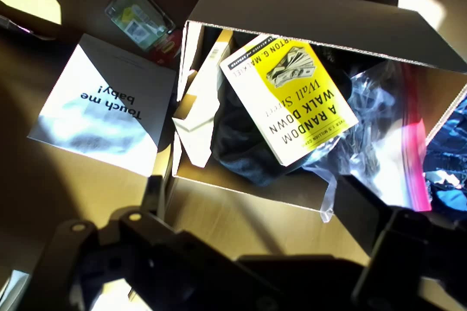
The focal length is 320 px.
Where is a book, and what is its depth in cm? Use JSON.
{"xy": [295, 104], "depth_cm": 53.4}
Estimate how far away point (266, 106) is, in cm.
54.3
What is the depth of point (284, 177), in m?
0.688
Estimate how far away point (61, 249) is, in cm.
9.7
